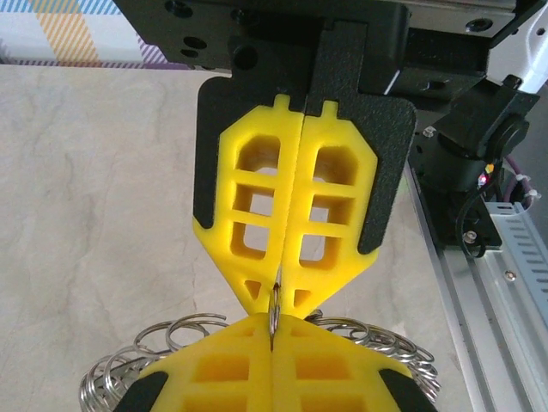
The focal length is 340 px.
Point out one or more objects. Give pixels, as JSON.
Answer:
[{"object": "keyring", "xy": [275, 307]}]

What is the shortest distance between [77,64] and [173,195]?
18.25 inches

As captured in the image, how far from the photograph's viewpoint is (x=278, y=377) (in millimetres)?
62

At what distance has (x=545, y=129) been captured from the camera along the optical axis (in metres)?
0.50

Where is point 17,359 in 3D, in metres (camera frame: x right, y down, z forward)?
(-0.220, 0.132, 0.284)

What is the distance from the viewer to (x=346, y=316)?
31.4 centimetres

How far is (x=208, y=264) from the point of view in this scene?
13.71 inches

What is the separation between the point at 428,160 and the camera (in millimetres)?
400

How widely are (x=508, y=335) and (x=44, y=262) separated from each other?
0.46 meters

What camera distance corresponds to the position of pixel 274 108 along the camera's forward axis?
0.08m

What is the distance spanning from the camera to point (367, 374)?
0.204 ft

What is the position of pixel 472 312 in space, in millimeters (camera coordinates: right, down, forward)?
(188, 101, 319)

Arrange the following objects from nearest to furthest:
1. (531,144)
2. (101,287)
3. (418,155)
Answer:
1. (101,287)
2. (418,155)
3. (531,144)

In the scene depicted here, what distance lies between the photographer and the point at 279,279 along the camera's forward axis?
94 mm

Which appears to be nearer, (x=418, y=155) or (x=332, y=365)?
(x=332, y=365)

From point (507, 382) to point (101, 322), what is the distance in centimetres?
35.6

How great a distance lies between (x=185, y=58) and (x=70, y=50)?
2.298 feet

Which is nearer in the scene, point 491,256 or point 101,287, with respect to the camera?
point 101,287
